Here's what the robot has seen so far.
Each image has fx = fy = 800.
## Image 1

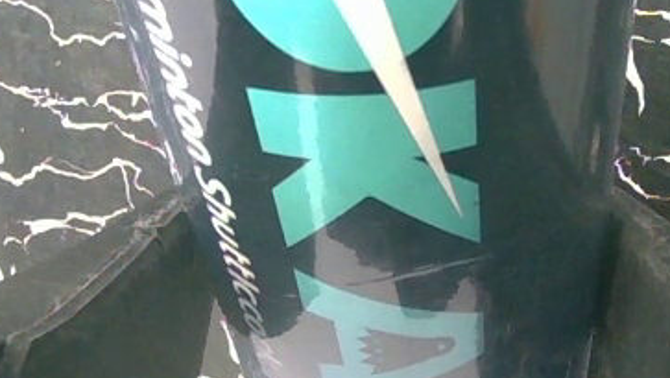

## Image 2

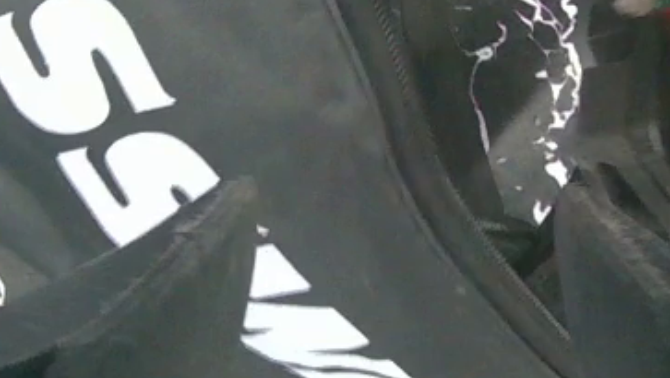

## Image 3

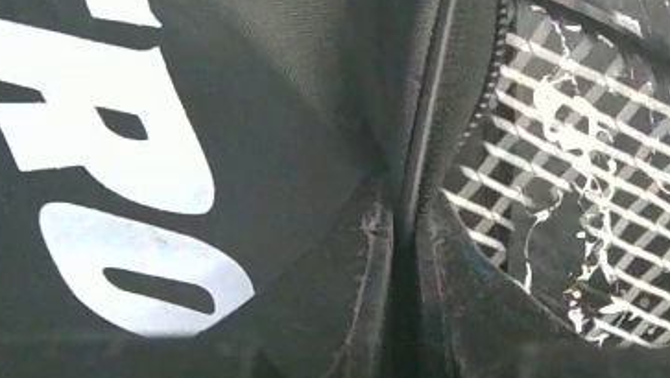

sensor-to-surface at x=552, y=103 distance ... 31.6cm.
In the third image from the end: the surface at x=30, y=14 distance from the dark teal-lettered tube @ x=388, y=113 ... 29.1cm.
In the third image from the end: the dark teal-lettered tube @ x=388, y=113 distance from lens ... 8.6cm.
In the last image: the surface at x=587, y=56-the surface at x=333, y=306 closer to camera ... The surface at x=333, y=306.
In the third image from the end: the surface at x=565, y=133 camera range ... 9.4cm.
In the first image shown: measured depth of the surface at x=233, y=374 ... 11.0cm.
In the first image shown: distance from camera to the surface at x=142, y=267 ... 10.3cm.
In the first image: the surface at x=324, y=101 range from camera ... 8.5cm.
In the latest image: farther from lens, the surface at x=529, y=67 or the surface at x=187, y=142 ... The surface at x=529, y=67.
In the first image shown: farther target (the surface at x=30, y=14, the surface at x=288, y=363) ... The surface at x=30, y=14.
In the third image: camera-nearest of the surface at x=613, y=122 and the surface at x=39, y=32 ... The surface at x=39, y=32.
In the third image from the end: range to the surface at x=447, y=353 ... 11.3cm.
